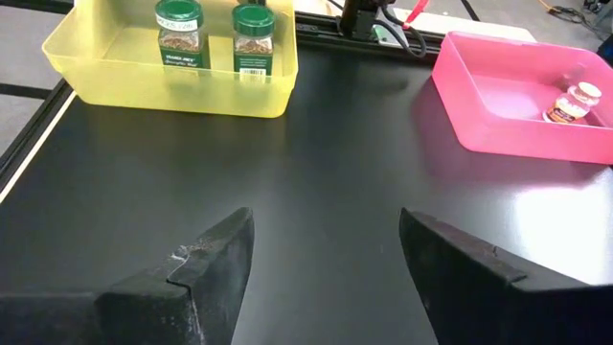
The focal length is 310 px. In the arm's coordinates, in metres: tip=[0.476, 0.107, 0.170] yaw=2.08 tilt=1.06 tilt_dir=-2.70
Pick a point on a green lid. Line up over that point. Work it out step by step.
Green lid: at (252, 15)
Spot straight below the gripper: (290, 337)
Offset right in the picture ≈ -0.059 m
Offset up in the picture ≈ 0.266 m
Picture right, in the arm's axes = (cos(yaw), sin(yaw)) = (cos(2.08), sin(2.08)) = (-0.487, 0.873)
Picture up, in the arm's axes = (-sin(yaw), cos(yaw)) = (-0.873, -0.487)
Move = offset right × picture right + offset up × picture up = -0.059 × (-0.487, 0.873) + 0.266 × (-0.873, -0.487) = (-0.203, -0.181) m
New position = tip + move = (0.476, 0.107) + (-0.203, -0.181) = (0.273, -0.074) m
Distance to move = √((-0.203)² + (-0.181)²) = 0.272 m
Lined up before moving (within 0.02 m)? 0.272 ≥ 0.02, so no
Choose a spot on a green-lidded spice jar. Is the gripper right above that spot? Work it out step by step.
Green-lidded spice jar: at (182, 37)
Spot straight below the gripper: (290, 337)
Offset right in the picture ≈ -0.123 m
Offset up in the picture ≈ 0.238 m
Picture right, in the arm's axes = (cos(yaw), sin(yaw)) = (cos(2.08), sin(2.08)) = (-0.487, 0.873)
Picture up, in the arm's axes = (-sin(yaw), cos(yaw)) = (-0.873, -0.487)
Move = offset right × picture right + offset up × picture up = -0.123 × (-0.487, 0.873) + 0.238 × (-0.873, -0.487) = (-0.148, -0.223) m
New position = tip + move = (0.476, 0.107) + (-0.148, -0.223) = (0.328, -0.116) m
Distance to move = √((-0.148)² + (-0.223)²) = 0.268 m
Lined up (within 0.02 m)? 0.268 ≥ 0.02, so no
